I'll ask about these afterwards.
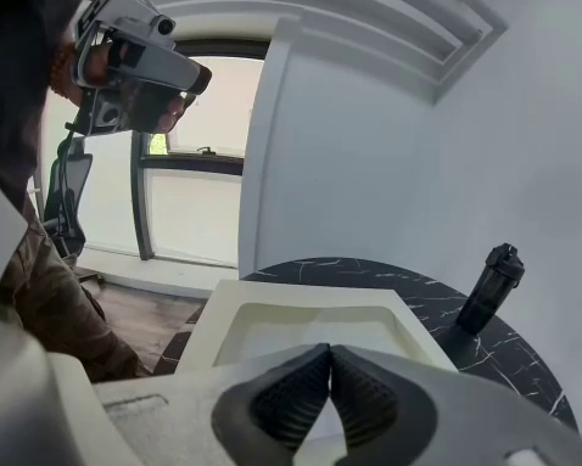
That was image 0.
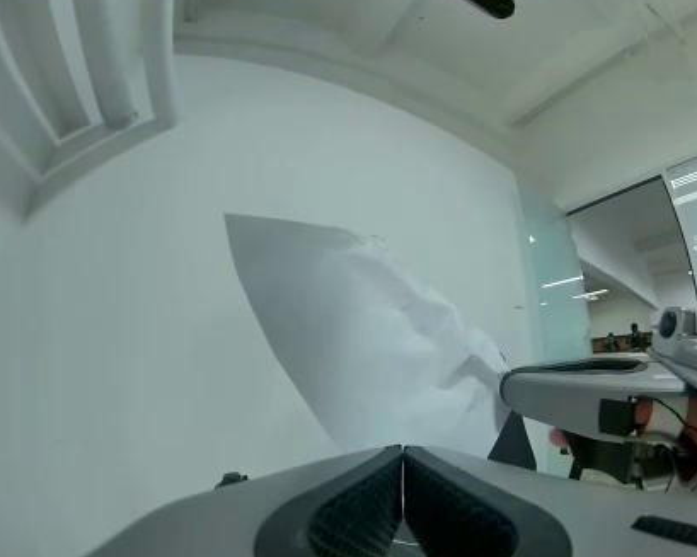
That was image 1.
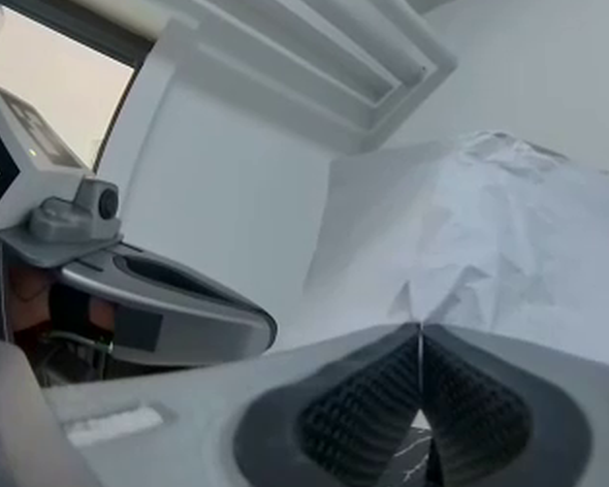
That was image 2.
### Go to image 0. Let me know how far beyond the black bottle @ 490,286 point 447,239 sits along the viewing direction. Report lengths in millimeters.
490

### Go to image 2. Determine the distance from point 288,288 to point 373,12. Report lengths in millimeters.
1242

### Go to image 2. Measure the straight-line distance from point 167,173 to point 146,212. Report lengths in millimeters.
158

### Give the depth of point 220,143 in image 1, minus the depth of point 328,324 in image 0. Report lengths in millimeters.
769

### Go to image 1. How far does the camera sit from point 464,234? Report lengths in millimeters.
1348

